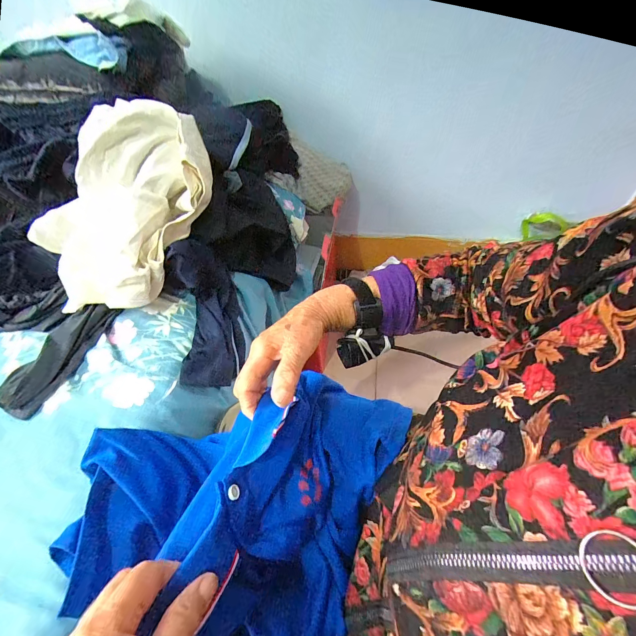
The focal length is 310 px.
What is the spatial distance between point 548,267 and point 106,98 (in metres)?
0.620

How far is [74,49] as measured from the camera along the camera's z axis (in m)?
0.488

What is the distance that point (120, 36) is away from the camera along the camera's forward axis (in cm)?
48.8

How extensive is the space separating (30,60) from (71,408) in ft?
1.809

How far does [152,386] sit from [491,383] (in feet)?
1.325

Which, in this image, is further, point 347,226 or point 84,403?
point 347,226

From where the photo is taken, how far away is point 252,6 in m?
0.480

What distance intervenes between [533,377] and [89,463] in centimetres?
41.3

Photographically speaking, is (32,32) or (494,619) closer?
(494,619)

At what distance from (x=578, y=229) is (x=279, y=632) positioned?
0.425m

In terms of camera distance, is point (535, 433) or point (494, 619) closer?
point (494, 619)

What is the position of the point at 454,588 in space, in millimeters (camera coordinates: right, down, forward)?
(71, 141, 163)

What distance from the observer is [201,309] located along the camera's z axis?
1.615 ft

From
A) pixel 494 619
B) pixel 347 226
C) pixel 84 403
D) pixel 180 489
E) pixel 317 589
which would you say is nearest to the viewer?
pixel 494 619

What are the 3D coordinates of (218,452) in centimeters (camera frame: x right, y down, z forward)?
(-12.4, 16.7, 38.9)

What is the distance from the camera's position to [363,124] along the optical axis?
0.587 meters

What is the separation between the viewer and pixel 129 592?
0.187 meters

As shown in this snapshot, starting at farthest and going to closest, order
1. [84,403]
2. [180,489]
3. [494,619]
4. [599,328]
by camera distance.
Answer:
1. [84,403]
2. [180,489]
3. [599,328]
4. [494,619]

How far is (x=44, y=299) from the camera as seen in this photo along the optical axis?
0.501 meters

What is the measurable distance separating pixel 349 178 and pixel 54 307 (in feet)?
2.199

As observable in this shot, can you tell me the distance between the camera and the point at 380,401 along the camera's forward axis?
47.0cm

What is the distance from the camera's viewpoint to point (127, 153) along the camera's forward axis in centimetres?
45.5

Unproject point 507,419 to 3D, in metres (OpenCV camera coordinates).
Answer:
(0.127, 0.068, 0.210)
